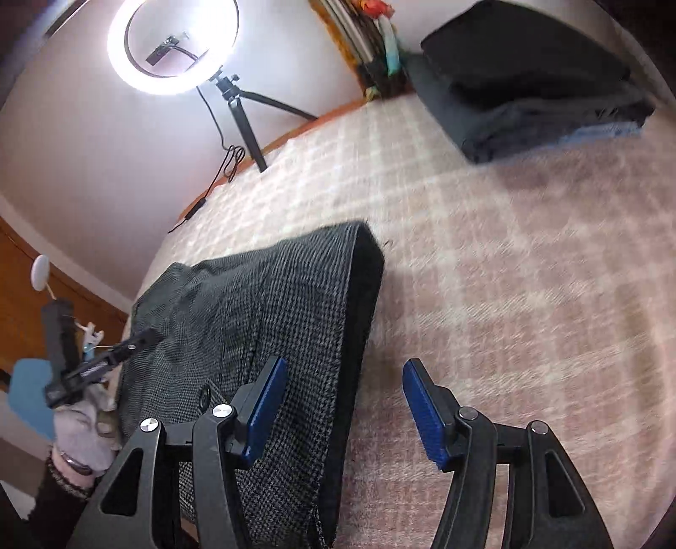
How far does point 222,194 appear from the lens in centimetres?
44.5

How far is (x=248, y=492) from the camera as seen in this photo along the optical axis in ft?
0.33

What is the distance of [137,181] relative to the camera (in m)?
0.57

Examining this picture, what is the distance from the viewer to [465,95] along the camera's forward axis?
12.9 cm

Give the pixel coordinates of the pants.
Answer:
(262, 304)

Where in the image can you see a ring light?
(173, 42)

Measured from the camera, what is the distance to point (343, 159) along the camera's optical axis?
0.880ft

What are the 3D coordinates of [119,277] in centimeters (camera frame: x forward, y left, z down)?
(114.2, 130.9, -9.4)

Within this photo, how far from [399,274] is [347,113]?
336mm

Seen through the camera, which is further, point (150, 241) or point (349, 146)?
point (150, 241)

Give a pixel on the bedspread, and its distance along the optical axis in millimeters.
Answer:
(528, 296), 109 millimeters

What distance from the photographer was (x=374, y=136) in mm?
265

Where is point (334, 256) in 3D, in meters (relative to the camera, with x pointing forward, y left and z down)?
(0.144, 0.003, -0.020)

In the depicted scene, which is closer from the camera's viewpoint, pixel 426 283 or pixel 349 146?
pixel 426 283

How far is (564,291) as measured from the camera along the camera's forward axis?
3.88 inches

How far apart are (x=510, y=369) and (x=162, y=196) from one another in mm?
888

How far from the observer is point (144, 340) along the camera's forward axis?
0.24m

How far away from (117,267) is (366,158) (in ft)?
4.92

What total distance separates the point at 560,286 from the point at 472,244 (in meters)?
0.06

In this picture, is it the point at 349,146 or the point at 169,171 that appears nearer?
the point at 349,146
